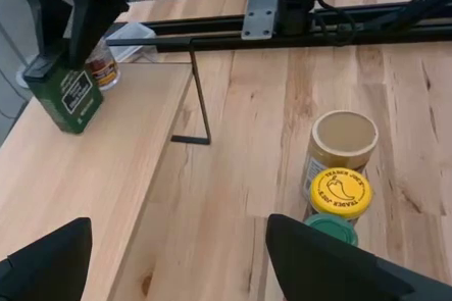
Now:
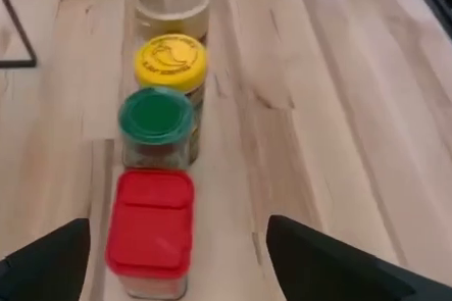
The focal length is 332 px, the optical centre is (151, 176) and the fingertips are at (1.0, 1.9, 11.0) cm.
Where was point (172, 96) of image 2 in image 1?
[341, 223]
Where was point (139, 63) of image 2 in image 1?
[316, 192]
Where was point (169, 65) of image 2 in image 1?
[341, 198]
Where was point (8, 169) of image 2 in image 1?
[189, 230]
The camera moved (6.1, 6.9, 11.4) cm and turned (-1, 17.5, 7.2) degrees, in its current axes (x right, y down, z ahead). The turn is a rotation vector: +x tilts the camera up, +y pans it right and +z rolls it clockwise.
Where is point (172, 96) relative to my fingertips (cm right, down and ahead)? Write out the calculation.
Same point in image 1: (341, 223)
Lens distortion: small
With the camera's turn undone = (341, 223) rotated by (1, -17.5, -7.2) degrees = (227, 197)
Disparity in y = 197 − 96 = 101 px
Pixels from centre = 197 − 176 = 21 px
Depth = (focal length × move down − pixels from centre × move ahead) / disparity = (332 × 6.9 − 21 × 11.4) / 101 = (2290.8 − 239.4) / 101 = 2051.4 / 101 = 20.3 cm
Right of the camera = (x − centre x) × depth / focal length = (172 − 151) × 20.3 / 332 = 1.3 cm
Down from the camera = (y − centre y) × depth / focal length = (96 − 176) × 20.3 / 332 = -4.9 cm
Offset = (right, down, depth) − fingertips = (1.3, -4.9, 20.3) − (1.0, 1.9, 11.0) = (0.3, -6.8, 9.3) cm
Is that point where the fingertips would close? no
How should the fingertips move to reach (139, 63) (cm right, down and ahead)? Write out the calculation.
Same point in image 1: (316, 192)
Lens distortion: small
With the camera's turn undone = (316, 192) rotated by (1, -17.5, -7.2) degrees = (204, 172)
Disparity in y = 172 − 63 = 109 px
Pixels from centre = 172 − 176 = -4 px
Depth = (focal length × move down − pixels from centre × move ahead) / disparity = (332 × 6.9 − (-4) × 11.4) / 109 = (2290.8 − (-45.6)) / 109 = 2336.4 / 109 = 21.4 cm
Right of the camera = (x − centre x) × depth / focal length = (139 − 151) × 21.4 / 332 = -0.8 cm
Down from the camera = (y − centre y) × depth / focal length = (63 − 176) × 21.4 / 332 = -7.3 cm
Offset = (right, down, depth) − fingertips = (-0.8, -7.3, 21.4) − (1.0, 1.9, 11.0) = (-1.8, -9.2, 10.4) cm
Is that point where the fingertips would close? no
